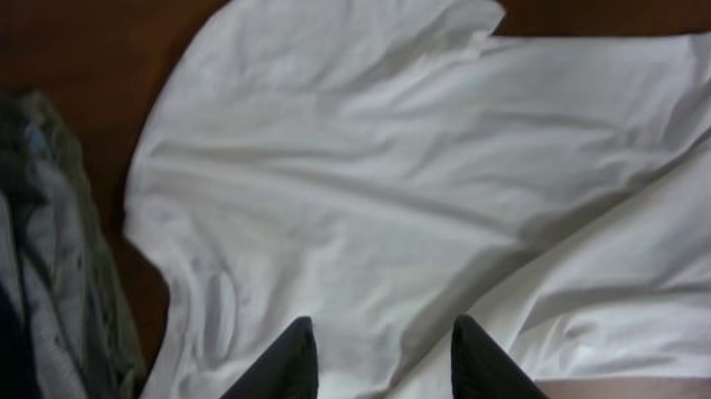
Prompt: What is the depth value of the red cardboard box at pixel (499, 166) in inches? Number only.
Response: Not visible

